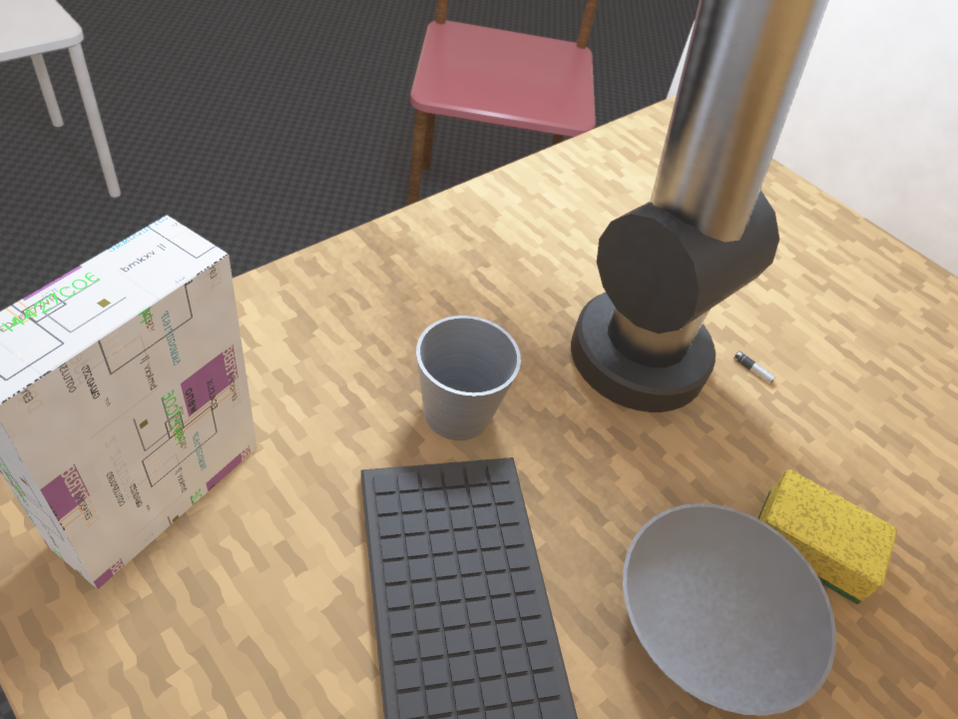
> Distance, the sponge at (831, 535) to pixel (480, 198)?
522 millimeters
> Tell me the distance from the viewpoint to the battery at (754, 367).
765 millimeters
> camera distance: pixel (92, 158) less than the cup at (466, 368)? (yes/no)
no
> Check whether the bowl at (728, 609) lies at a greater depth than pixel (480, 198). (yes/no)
no
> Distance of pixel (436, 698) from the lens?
510 millimeters
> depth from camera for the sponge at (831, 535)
612 millimeters
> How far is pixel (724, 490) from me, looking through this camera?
673 millimeters
